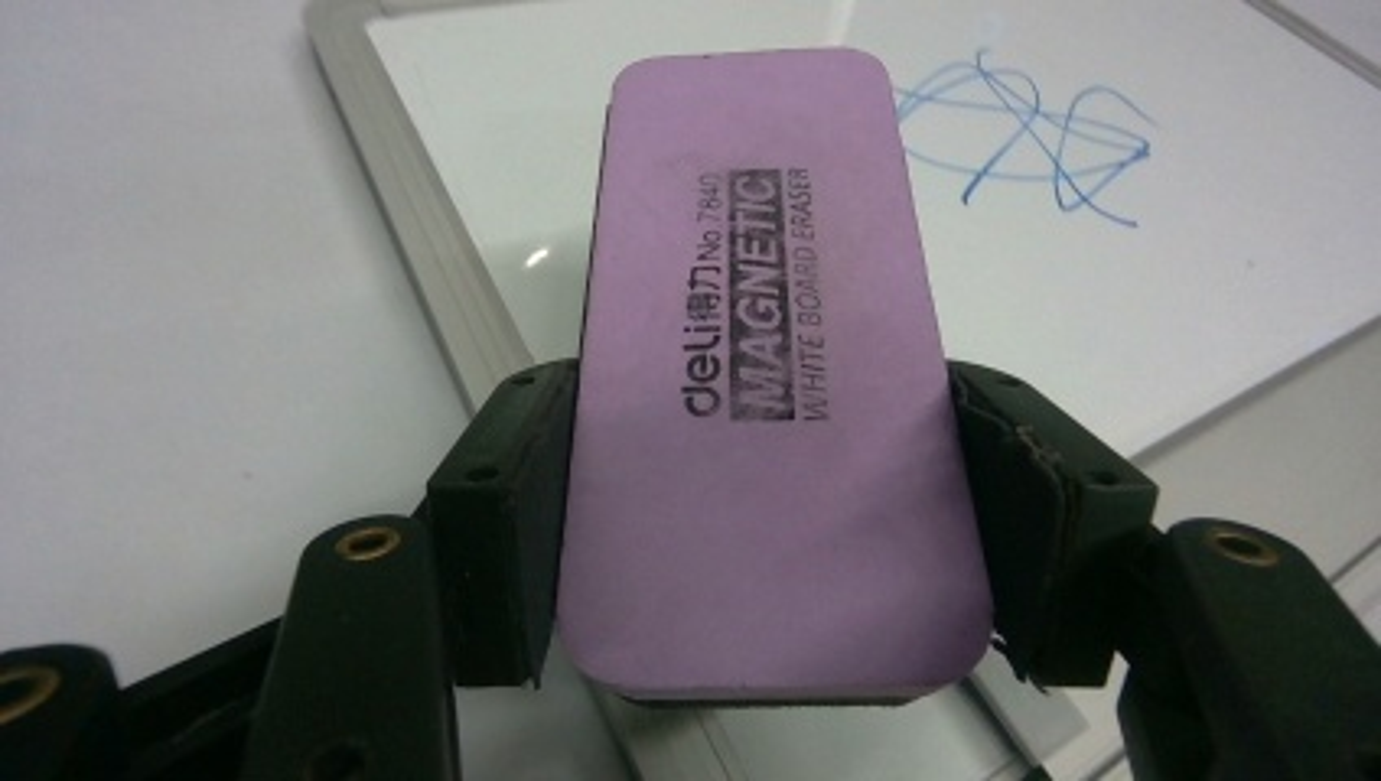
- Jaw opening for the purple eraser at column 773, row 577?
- Roughly 46 millimeters.
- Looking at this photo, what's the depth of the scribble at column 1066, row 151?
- Maybe 255 millimeters.
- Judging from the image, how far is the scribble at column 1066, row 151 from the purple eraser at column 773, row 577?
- roughly 244 millimeters
